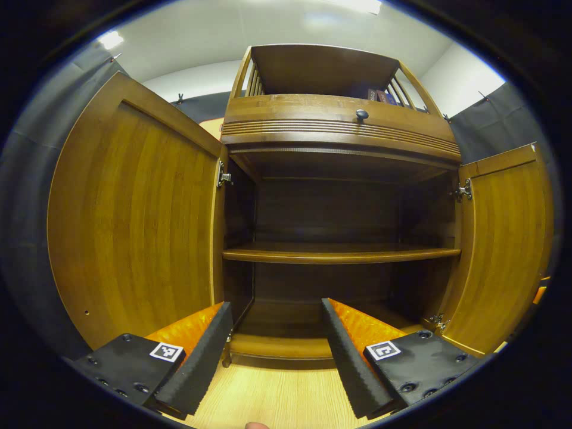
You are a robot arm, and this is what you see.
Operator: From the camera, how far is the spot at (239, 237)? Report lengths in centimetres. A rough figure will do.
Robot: It's 48 centimetres away.
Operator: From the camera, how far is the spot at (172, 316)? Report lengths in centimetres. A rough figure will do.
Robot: It's 18 centimetres away.
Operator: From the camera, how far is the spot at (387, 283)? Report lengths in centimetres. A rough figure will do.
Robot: It's 64 centimetres away.
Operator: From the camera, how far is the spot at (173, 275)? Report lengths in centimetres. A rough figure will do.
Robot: It's 20 centimetres away.
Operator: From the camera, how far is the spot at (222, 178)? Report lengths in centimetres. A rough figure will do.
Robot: It's 32 centimetres away.
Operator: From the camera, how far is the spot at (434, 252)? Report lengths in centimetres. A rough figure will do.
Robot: It's 30 centimetres away.
